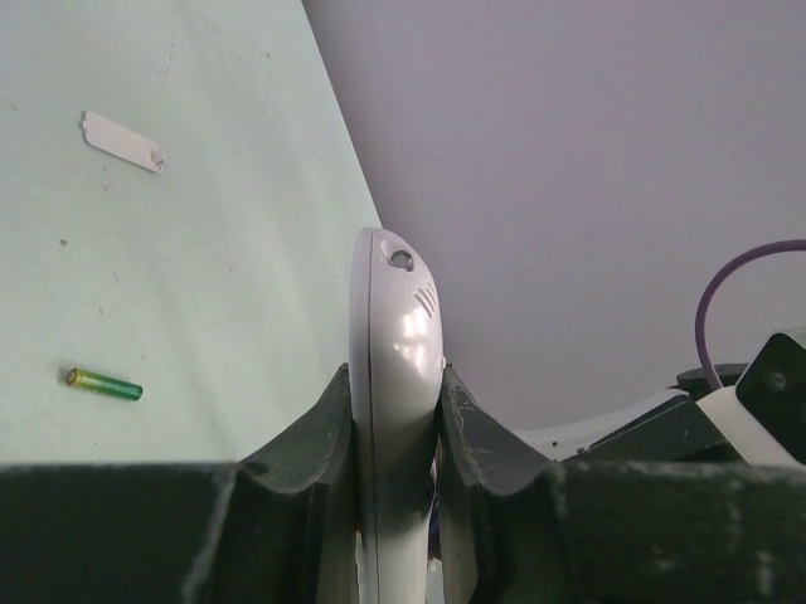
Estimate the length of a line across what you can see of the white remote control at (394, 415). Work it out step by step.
Physical span ≈ 1.8 cm
Endpoints: (351, 415), (435, 415)
Apparent span = 435 - 351 = 84 px
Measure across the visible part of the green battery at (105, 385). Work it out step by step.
Physical span ≈ 4.4 cm
Endpoints: (66, 375), (142, 395)
Apparent span = √((142 - 66)² + (395 - 375)²) = 79 px
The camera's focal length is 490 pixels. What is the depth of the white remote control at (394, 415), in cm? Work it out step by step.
Distance from the camera = focal length × physical span / apparent span = 490 × 1.8 / 84 = 10.5 cm
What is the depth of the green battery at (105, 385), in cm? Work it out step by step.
Distance from the camera = focal length × physical span / apparent span = 490 × 4.4 / 79 = 27.3 cm
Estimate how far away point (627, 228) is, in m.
0.735
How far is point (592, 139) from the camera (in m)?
0.726
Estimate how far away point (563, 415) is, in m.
0.826
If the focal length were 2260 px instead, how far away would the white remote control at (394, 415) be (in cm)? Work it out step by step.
Distance from the camera = focal length × physical span / apparent span = 2260 × 1.8 / 84 = 48.4 cm
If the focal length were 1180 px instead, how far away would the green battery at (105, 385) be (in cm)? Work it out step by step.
Distance from the camera = focal length × physical span / apparent span = 1180 × 4.4 / 79 = 65.7 cm
